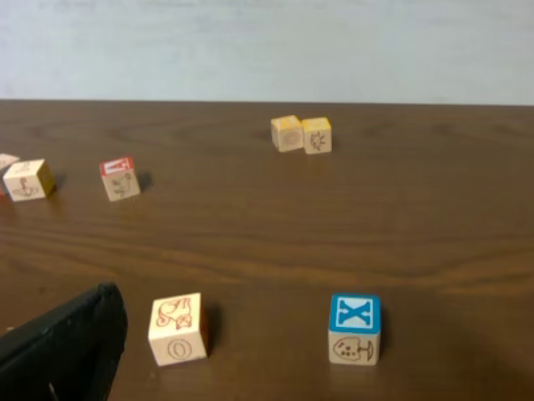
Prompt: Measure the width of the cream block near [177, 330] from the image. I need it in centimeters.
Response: It's about 3.1 cm across.

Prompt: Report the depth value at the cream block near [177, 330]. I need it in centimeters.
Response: Somewhere near 25.6 cm.

